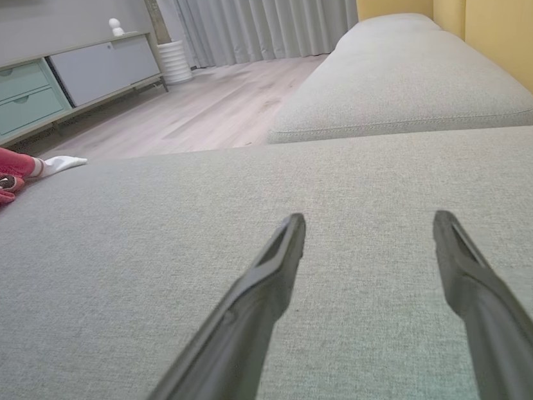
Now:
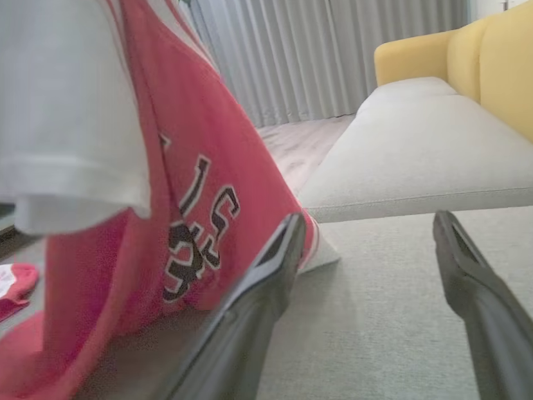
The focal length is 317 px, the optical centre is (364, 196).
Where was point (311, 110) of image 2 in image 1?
[287, 47]
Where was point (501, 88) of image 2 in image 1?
[486, 21]
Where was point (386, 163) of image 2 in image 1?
[363, 88]
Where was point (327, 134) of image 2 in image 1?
[304, 72]
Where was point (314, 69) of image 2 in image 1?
[289, 0]
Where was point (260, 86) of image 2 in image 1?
[231, 18]
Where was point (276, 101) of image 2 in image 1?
[248, 36]
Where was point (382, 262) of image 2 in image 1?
[354, 167]
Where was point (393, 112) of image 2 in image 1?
[373, 44]
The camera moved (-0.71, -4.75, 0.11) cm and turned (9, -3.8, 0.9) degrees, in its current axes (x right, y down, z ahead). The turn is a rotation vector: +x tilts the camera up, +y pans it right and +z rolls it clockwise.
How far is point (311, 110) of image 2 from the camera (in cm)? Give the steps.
Same point in image 1: (287, 47)
Lens distortion: small
With the camera's turn undone = (287, 47) rotated by (-9, 3.8, -0.9) degrees = (311, 107)
Shift in y = 107 − 110 = -3 px, too small to triangulate
Depth by eye ≈ 380.6 cm
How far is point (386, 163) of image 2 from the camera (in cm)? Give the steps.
Same point in image 1: (363, 88)
Lens distortion: small
With the camera's turn undone = (363, 88) rotated by (-9, 3.8, -0.9) degrees = (382, 141)
Shift in y = 141 − 163 = -22 px
Pixels from centre = 141 − 196 = -55 px
Depth = (focal length × move down − pixels from centre × move ahead) ÷ shift = (317 × (-4.75) − (-55) × 0.11) ÷ (-22) = (-1505.75 − (-6.05)) ÷ (-22) = -1499.7 ÷ (-22) = 68.2 cm
